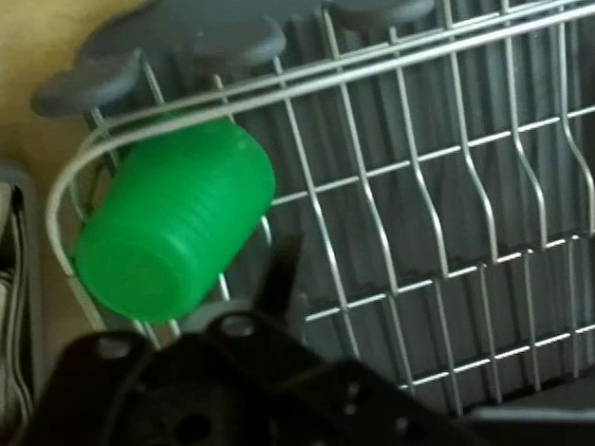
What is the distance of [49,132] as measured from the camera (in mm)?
407

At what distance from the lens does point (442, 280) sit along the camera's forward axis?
44.1 cm

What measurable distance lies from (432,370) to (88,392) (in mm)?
410

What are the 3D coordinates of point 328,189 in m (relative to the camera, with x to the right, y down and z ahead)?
(0.018, -0.019, 0.394)

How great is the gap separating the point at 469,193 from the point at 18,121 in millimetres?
262

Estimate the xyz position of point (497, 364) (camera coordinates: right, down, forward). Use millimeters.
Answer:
(143, 101, 492)

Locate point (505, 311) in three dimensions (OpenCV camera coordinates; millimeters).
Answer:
(142, 60, 467)

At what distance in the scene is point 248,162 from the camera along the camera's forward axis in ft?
1.114

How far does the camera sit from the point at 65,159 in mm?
417

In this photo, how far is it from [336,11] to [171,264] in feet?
0.406

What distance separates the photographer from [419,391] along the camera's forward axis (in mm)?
492

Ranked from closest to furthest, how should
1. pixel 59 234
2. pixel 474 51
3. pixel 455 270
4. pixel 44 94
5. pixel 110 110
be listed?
1. pixel 44 94
2. pixel 59 234
3. pixel 110 110
4. pixel 474 51
5. pixel 455 270

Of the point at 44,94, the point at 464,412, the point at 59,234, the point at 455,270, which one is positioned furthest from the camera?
the point at 464,412

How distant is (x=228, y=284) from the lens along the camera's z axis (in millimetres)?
419

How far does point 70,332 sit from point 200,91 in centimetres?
19.8

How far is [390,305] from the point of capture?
1.465 ft

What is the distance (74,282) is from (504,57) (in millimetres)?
248

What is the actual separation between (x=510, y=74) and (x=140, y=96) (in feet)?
0.651

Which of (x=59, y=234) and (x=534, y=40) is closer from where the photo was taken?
(x=59, y=234)

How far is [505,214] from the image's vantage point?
1.391 ft

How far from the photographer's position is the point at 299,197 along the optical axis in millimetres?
393

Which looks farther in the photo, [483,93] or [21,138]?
[21,138]

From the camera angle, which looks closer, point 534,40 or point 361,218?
point 534,40
